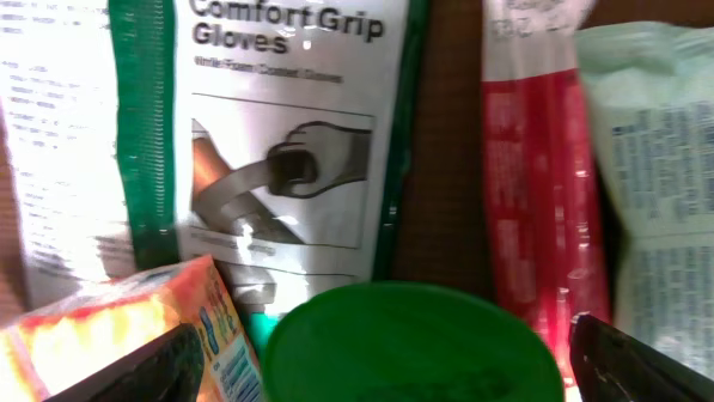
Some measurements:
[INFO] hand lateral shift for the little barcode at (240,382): left 4 cm
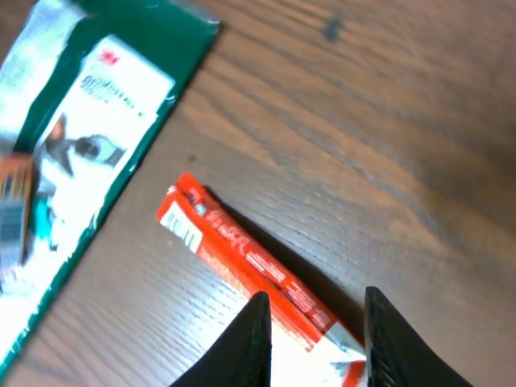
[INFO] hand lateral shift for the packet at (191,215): left 7 cm
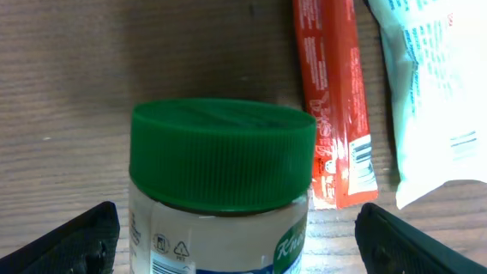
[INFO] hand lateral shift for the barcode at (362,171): right 6 cm
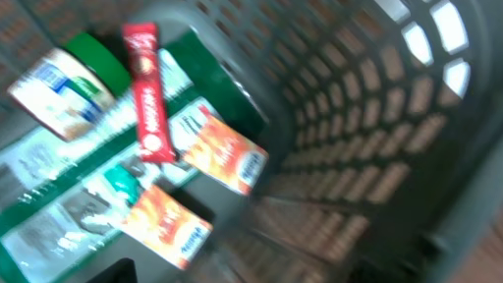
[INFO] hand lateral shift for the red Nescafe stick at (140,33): left 11 cm
